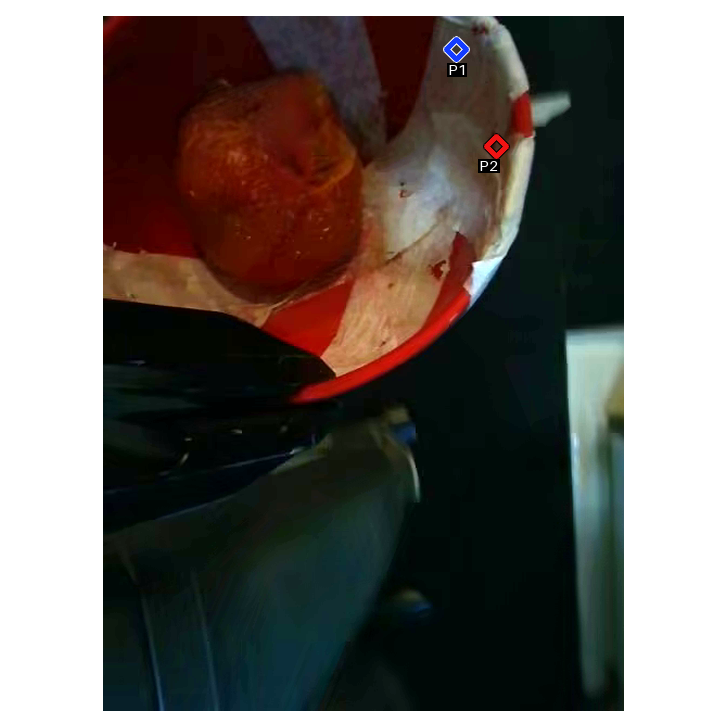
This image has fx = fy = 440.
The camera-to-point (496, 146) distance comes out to 9.3 centimetres.
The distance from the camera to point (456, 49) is 10.4 centimetres.
